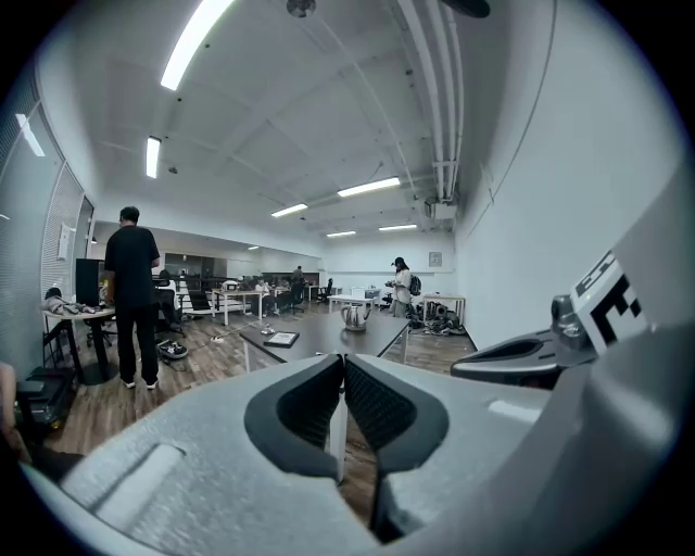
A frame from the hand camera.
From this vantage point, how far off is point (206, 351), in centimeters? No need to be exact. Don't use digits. one hundred eighty-five centimetres
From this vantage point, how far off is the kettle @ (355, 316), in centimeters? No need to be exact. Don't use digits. one hundred sixteen centimetres
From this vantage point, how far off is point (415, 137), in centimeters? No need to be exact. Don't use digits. two hundred twenty-one centimetres
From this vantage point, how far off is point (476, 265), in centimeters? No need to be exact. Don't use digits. two hundred fifty-five centimetres
